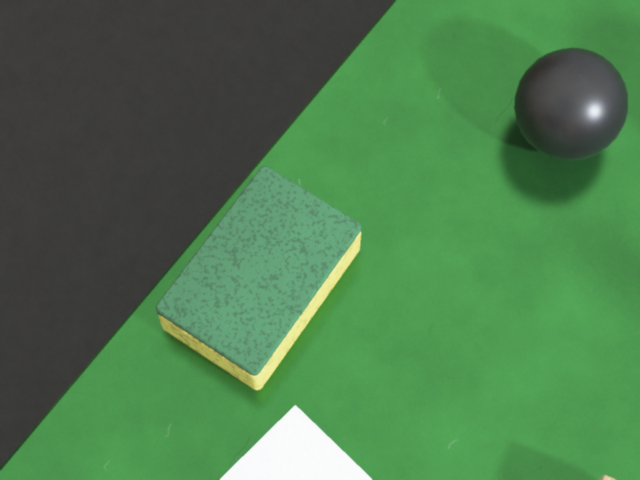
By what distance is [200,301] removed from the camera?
0.711m

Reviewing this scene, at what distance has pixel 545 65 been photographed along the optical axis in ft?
2.431

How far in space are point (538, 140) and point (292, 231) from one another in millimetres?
155

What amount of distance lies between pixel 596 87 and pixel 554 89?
2.4cm

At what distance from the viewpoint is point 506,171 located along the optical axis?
30.71 inches

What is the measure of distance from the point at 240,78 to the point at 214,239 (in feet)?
2.980

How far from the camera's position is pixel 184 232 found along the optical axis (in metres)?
1.531

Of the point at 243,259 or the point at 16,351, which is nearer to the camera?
the point at 243,259

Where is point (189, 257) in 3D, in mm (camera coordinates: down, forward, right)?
(10, 759, -78)

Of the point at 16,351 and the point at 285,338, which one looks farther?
the point at 16,351

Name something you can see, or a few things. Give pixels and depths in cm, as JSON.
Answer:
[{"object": "ball", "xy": [571, 104], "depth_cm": 72.7}]

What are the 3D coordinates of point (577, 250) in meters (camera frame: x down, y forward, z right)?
(0.006, 0.761, 0.154)

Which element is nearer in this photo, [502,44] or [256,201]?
[256,201]

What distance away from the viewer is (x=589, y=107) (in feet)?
2.385

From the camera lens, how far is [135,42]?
1628mm

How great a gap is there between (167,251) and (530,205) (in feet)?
2.664

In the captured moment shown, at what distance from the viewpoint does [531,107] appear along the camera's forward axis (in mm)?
740

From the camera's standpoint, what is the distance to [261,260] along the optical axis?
28.35 inches
